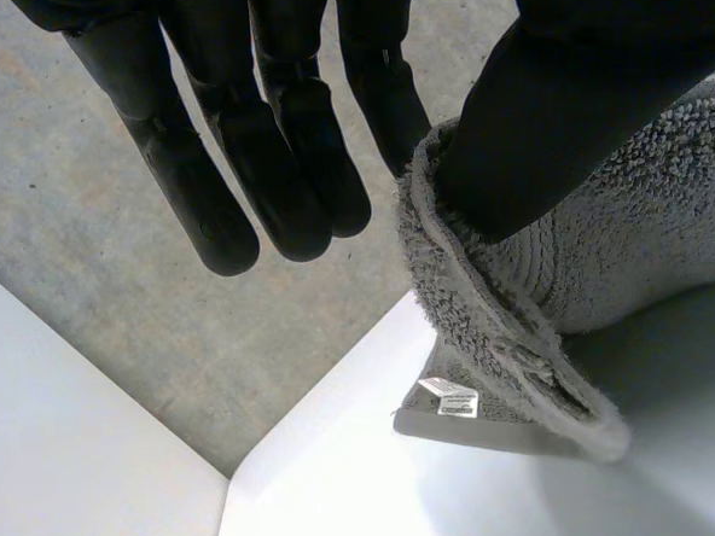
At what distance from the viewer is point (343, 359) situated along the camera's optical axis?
2.288ft

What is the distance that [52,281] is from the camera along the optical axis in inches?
25.08

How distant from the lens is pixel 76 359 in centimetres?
62.7

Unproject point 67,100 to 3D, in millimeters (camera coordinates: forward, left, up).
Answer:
(616, 384, 221)

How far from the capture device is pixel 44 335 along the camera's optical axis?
2.011ft

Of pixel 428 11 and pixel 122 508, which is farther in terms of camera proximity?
pixel 428 11

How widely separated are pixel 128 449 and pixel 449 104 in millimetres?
628

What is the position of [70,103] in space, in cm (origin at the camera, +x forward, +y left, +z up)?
(61.7, 37.9, 21.8)

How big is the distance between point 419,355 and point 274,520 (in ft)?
0.72

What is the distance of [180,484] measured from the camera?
58.3 centimetres

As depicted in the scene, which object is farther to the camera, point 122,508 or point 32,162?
point 32,162

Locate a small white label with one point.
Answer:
(446, 395)

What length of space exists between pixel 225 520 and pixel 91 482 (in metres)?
0.17

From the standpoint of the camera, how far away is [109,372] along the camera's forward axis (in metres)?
0.66

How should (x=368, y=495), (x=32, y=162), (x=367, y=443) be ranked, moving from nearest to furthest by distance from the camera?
(x=368, y=495) < (x=367, y=443) < (x=32, y=162)

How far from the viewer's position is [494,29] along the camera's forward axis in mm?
690

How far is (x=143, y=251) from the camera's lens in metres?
0.65

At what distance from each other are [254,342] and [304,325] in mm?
77
